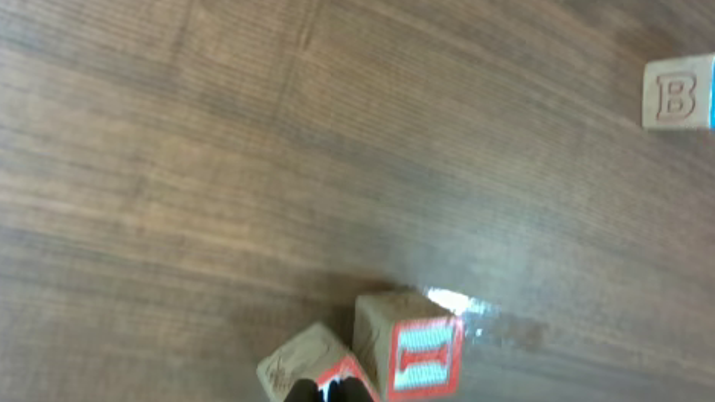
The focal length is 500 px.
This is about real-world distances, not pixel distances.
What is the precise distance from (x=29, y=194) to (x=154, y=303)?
51mm

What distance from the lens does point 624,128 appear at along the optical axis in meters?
0.24

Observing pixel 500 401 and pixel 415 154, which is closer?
pixel 415 154

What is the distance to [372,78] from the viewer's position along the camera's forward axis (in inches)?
7.22

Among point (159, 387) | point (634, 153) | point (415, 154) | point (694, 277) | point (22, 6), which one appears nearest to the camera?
point (22, 6)

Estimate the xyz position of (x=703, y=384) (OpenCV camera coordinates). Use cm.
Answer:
(20.5, 10.9, 29.5)

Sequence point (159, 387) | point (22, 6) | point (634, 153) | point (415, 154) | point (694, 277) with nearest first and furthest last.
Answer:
1. point (22, 6)
2. point (159, 387)
3. point (415, 154)
4. point (634, 153)
5. point (694, 277)

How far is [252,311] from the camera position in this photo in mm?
176

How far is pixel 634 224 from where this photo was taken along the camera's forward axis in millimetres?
251

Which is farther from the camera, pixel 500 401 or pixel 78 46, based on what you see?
pixel 500 401

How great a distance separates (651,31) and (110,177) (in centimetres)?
24.1

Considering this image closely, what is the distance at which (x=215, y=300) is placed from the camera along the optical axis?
0.17 meters

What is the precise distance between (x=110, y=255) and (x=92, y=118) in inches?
1.70

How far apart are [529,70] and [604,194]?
0.07 metres

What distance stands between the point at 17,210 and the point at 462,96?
0.16 metres

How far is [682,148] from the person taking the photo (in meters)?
0.26

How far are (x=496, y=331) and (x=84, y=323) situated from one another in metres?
0.17

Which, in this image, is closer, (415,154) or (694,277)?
(415,154)

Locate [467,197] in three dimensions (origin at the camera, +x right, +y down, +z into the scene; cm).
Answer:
(4.5, -0.1, 20.7)

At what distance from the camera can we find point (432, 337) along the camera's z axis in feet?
0.56

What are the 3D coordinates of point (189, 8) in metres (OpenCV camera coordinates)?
(-0.053, -0.061, 0.157)

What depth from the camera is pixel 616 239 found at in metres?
0.25

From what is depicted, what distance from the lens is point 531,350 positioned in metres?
0.23
